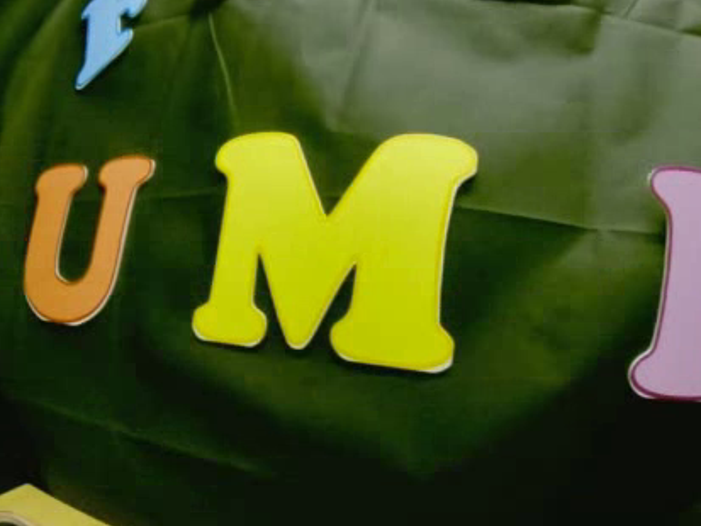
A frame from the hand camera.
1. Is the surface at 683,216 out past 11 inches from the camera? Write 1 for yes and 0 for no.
1
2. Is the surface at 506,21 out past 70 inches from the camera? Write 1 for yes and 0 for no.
0
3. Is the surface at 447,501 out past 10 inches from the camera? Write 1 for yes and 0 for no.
1
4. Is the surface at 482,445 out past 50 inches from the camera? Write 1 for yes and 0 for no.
0
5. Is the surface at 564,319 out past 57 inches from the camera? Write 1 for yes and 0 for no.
0
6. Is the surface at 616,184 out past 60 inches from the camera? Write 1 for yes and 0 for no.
0
